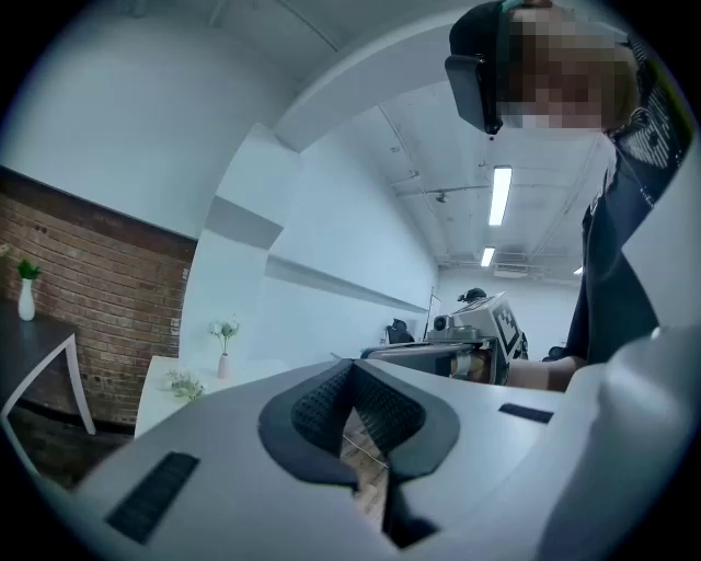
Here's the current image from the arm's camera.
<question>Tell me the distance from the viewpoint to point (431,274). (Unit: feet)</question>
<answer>14.3</answer>
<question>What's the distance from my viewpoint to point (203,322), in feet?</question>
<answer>2.4</answer>
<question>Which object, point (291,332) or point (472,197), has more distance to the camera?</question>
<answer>point (472,197)</answer>
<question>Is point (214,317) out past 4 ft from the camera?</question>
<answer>no</answer>
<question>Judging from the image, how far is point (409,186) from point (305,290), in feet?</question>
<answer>7.1</answer>
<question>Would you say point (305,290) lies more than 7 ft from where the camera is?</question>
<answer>no</answer>
